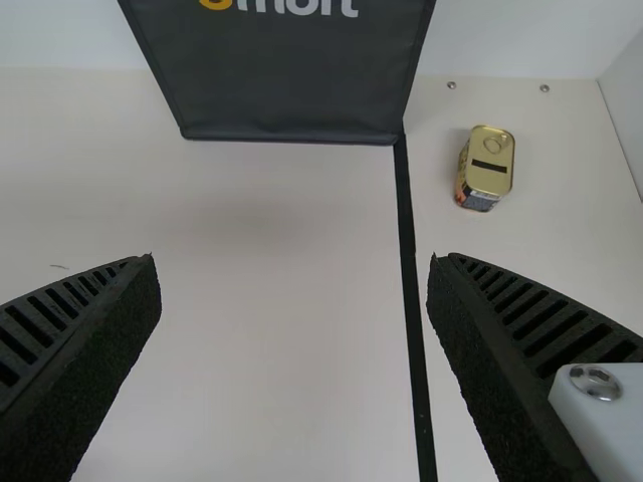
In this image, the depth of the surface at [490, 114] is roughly 57 centimetres.
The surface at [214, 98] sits 48 centimetres from the camera.
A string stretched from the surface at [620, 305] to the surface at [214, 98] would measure 54 centimetres.
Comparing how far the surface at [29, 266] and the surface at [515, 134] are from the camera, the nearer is the surface at [29, 266].
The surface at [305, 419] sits 40 centimetres from the camera.
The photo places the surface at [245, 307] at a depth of 44 centimetres.
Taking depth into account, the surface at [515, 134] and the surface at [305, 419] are 47 centimetres apart.
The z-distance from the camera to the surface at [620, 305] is 46 centimetres.
